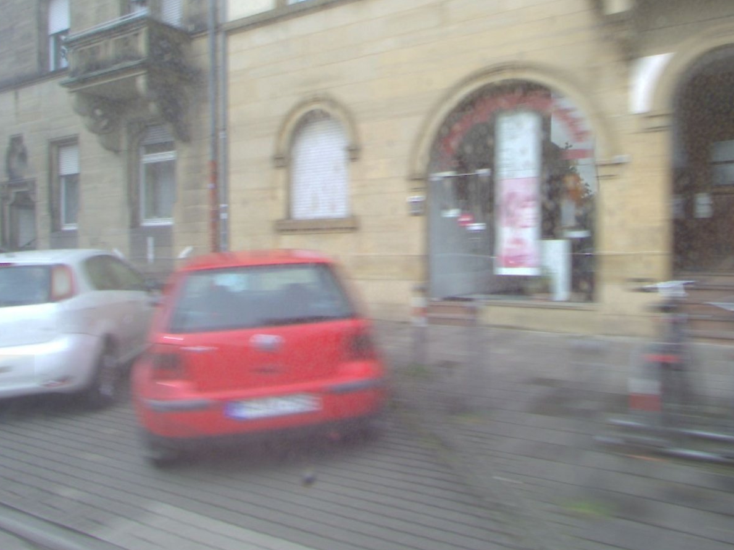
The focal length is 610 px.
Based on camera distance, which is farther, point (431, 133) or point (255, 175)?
point (255, 175)

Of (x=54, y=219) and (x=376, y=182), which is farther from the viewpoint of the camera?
(x=54, y=219)

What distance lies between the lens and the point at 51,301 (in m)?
5.50

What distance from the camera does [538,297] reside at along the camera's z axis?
8.89m

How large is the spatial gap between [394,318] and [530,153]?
327 cm

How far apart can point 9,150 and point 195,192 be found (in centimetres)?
734

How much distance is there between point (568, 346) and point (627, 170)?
7.79 ft

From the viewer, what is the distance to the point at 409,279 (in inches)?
382

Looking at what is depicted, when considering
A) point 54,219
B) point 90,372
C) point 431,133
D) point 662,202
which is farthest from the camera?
point 54,219

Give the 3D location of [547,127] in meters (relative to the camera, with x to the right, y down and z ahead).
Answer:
(3.23, -2.53, 10.63)

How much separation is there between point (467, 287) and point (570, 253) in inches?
108

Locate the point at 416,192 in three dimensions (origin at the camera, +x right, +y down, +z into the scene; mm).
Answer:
(796, -1274, 9569)

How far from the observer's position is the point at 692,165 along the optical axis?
32.0ft

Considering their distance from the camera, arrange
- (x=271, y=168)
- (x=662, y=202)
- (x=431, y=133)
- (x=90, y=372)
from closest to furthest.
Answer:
(x=90, y=372), (x=662, y=202), (x=431, y=133), (x=271, y=168)

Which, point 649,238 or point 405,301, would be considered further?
point 405,301

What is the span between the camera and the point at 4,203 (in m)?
16.7

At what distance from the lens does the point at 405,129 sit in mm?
9635

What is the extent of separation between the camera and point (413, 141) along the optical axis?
959cm

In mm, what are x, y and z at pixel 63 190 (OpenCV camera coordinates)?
(-7575, -2039, 15572)

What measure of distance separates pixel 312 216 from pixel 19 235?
10.3m

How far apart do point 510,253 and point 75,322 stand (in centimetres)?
598

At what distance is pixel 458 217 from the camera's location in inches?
428

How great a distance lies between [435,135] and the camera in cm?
939
